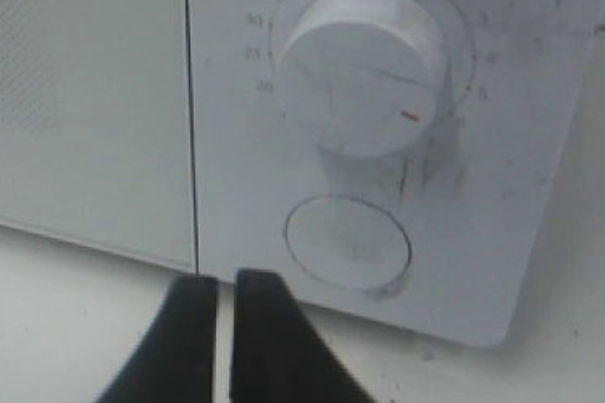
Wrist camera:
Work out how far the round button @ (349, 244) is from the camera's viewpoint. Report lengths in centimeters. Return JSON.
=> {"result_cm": 22.8}
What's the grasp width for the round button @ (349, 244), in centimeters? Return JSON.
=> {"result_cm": 3.6}
